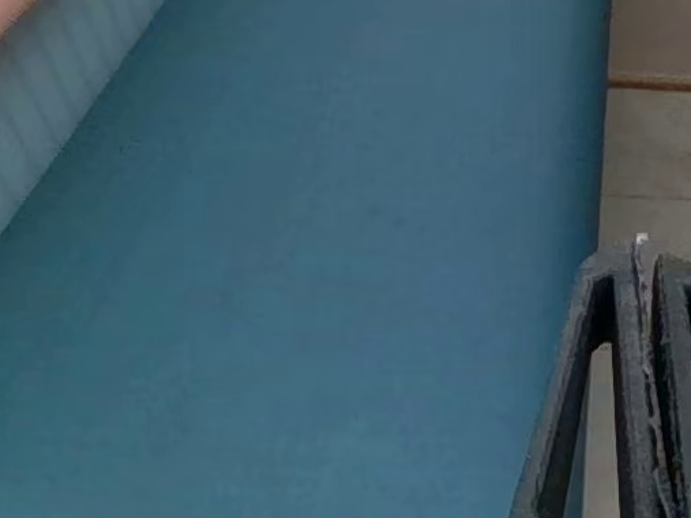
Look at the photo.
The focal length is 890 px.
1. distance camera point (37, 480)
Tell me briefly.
The depth of point (37, 480) is 684 millimetres.
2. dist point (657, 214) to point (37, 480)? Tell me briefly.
Straight-line distance, point (657, 214) to point (37, 480): 1027 millimetres.
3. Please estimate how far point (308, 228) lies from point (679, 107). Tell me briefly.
In the real scene, point (308, 228) and point (679, 107) are separated by 1020 millimetres, point to point.
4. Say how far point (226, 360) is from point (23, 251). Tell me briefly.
Point (226, 360) and point (23, 251) are 250 millimetres apart.
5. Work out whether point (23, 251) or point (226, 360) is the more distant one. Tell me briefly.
For point (23, 251) versus point (226, 360), the deeper object is point (23, 251).
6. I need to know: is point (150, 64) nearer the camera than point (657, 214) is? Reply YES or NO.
YES
